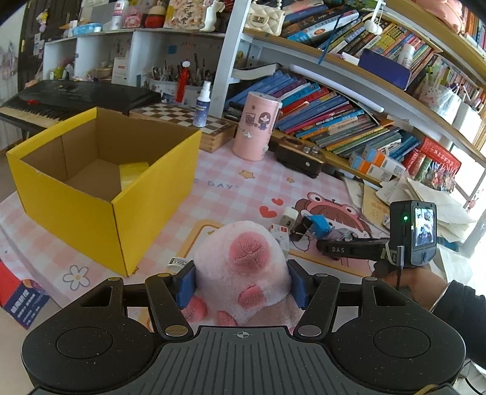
Would making a life-size cutout of the pink cylinder seen at <260, 111> as large as the pink plush paw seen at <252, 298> really is require scaling it up?
(A) yes
(B) no
Answer: B
If a lidar swept both from the same distance, which of the pink cylinder seen at <260, 111> or the pink plush paw would it hit with fewer beams?
(A) the pink plush paw
(B) the pink cylinder
Answer: A
If the keyboard seen at <70, 102> slid sideways at a constant speed, which way, right or left, would get it out of the photo sooner?
(A) left
(B) right
Answer: A
After spinning the image half a turn, is the keyboard seen at <70, 102> on the left-hand side?
(A) no
(B) yes
Answer: A
Suppose scene points in front of the lens get negative z values. Which object's z is the maximum of the two, the pink plush paw or the pink cylinder seen at <260, 111>?
(A) the pink plush paw
(B) the pink cylinder
Answer: A
